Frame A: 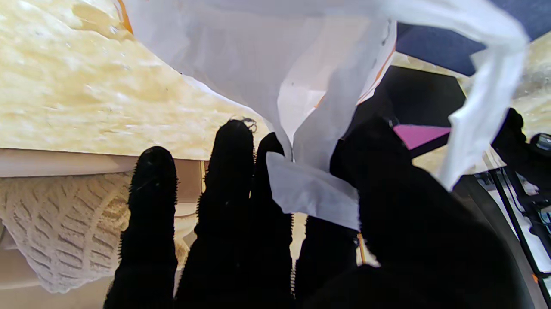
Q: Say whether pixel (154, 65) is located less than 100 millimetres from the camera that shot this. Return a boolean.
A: False
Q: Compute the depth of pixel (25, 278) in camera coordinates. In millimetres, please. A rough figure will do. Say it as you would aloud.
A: Two hundred eighty-four millimetres.
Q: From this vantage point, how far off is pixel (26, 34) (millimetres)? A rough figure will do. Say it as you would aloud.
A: One hundred eighty-five millimetres.
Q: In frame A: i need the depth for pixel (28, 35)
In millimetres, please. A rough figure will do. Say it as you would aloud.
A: One hundred eighty-six millimetres.
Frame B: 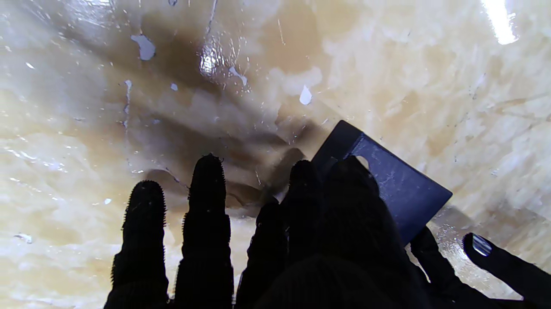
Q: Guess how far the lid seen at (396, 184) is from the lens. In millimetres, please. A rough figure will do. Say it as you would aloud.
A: One hundred eighty-five millimetres.
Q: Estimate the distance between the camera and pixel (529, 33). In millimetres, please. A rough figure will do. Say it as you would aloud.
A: One hundred seventy-eight millimetres.
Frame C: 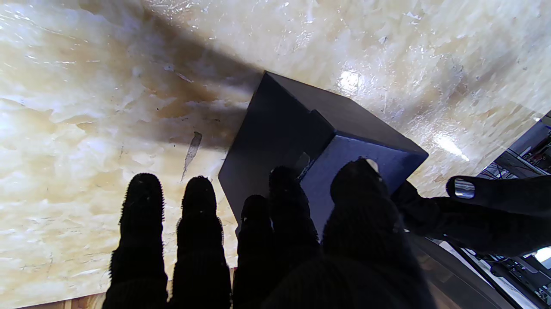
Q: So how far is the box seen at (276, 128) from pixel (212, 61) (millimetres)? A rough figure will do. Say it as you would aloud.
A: Seventy-one millimetres.
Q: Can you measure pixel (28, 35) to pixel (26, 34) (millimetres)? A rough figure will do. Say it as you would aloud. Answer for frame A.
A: One millimetre.
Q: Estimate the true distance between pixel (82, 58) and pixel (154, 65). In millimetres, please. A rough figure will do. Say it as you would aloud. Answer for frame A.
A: Sixty-two millimetres.
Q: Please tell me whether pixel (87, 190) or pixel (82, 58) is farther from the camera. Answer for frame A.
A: Pixel (87, 190).
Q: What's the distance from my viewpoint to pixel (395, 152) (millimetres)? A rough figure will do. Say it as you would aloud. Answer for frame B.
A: One hundred ninety-four millimetres.
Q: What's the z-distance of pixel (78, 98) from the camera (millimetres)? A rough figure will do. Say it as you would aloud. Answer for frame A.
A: Two hundred seventy-one millimetres.
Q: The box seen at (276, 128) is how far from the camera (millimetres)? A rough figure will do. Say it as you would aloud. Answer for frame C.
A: One hundred eighty-six millimetres.
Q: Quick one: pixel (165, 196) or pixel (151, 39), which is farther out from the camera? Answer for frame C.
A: Pixel (165, 196).
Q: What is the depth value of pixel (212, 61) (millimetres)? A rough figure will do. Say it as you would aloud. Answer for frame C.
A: One hundred eighty-one millimetres.
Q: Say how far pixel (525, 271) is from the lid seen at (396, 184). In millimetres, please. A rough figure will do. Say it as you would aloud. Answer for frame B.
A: One hundred fourteen millimetres.
